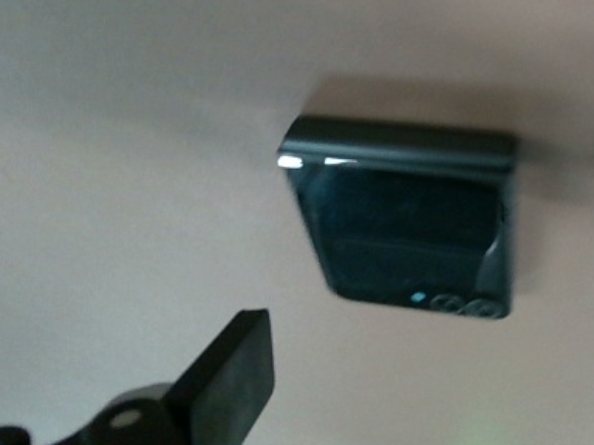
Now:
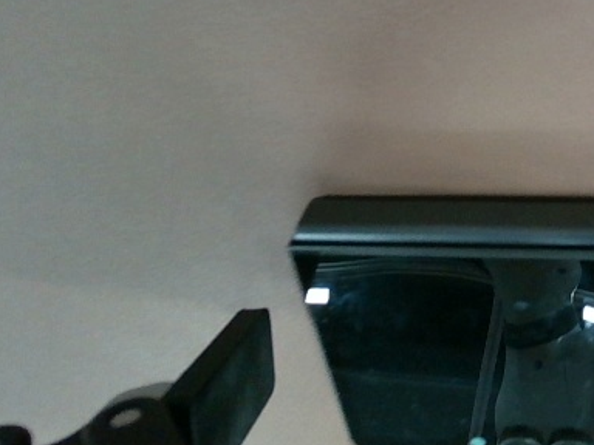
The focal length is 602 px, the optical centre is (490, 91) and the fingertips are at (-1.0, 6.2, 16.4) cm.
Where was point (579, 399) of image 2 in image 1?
[490, 271]
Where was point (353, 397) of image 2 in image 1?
[329, 257]
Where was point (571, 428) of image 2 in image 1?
[487, 292]
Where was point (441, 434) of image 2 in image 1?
[393, 287]
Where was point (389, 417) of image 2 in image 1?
[355, 272]
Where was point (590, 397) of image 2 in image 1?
[497, 270]
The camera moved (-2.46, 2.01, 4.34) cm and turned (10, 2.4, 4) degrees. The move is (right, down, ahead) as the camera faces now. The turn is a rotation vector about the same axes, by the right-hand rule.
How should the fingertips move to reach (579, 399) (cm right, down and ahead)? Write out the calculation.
Match in image 1: (490, 271)
Lens distortion: small
Without the rotation = (490, 271) rotated by (-10, -2.4, -4) degrees = (481, 394)
Parallax in x = 481 − 579 = -98 px
Pixels from centre = 481 − 490 = -9 px
Depth = (focal length × move right − pixels from centre × move ahead) ÷ parallax = (602 × (-2.46) − (-9) × 4.34) ÷ (-98) = (-1480.92 − (-39.06)) ÷ (-98) = -1441.86 ÷ (-98) = 14.7 cm
Right of the camera = (x − centre x) × depth ÷ focal length = (579 − 490) × 14.7 ÷ 602 = 2.2 cm
Down from the camera = (y − centre y) × depth ÷ focal length = (399 − 91) × 14.7 ÷ 602 = 7.5 cm
From the fingertips = (right, down, depth) − fingertips = (2.2, 7.5, 14.7) − (-1.0, 6.2, 16.4) = (3.2, 1.3, -1.7) cm
Would closing now pinch that exact spot? maybe
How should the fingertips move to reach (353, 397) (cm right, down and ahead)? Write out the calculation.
Match in image 1: (329, 257)
Lens distortion: small
Without the rotation = (329, 257) rotated by (-10, -2.4, -4) degrees = (306, 393)
Parallax in x = 306 − 353 = -47 px
Pixels from centre = 306 − 490 = -184 px
Depth = (focal length × move right − pixels from centre × move ahead) ÷ parallax = (602 × (-2.46) − (-184) × 4.34) ÷ (-47) = (-1480.92 − (-798.56)) ÷ (-47) = -682.36 ÷ (-47) = 14.5 cm
Right of the camera = (x − centre x) × depth ÷ focal length = (353 − 490) × 14.5 ÷ 602 = -3.3 cm
Down from the camera = (y − centre y) × depth ÷ focal length = (397 − 91) × 14.5 ÷ 602 = 7.4 cm
From the fingertips = (right, down, depth) − fingertips = (-3.3, 7.4, 14.5) − (-1.0, 6.2, 16.4) = (-2.3, 1.2, -1.9) cm
Would closing now pinch that exact spot? maybe
